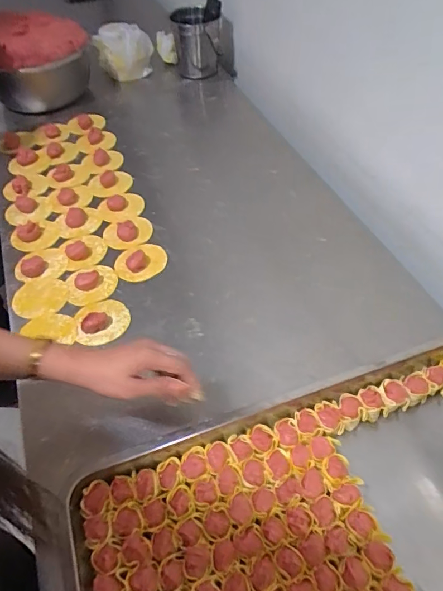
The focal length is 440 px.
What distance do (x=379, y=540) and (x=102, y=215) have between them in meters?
0.666

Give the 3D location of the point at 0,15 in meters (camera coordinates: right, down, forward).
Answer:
(-0.512, -0.648, 1.022)

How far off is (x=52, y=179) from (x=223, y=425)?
2.101ft

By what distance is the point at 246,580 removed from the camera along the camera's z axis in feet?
1.386

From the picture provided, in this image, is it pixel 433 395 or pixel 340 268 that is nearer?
pixel 433 395

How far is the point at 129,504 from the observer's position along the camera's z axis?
47.2 cm

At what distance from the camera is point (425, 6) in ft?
2.403

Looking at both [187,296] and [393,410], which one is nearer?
[393,410]

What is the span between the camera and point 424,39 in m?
0.822

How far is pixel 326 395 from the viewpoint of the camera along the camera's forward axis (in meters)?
0.542

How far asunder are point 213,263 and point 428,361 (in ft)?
1.165

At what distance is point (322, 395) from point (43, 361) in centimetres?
32.6

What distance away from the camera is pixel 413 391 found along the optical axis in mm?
547

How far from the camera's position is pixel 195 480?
0.486 m

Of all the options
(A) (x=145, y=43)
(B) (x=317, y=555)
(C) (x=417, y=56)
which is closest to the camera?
(B) (x=317, y=555)

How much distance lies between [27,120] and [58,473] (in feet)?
2.942

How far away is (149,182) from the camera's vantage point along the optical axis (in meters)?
0.922

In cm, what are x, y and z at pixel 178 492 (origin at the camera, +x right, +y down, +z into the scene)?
(-4.6, 21.3, 47.7)

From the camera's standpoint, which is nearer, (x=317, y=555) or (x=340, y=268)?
(x=317, y=555)

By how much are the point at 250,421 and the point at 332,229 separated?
38.5 centimetres

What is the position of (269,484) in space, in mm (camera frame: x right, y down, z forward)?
(53, 206, 480)

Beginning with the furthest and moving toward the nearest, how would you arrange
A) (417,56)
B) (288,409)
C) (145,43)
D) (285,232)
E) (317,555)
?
(145,43) > (417,56) > (285,232) > (288,409) > (317,555)

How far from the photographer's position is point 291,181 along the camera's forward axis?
0.870m
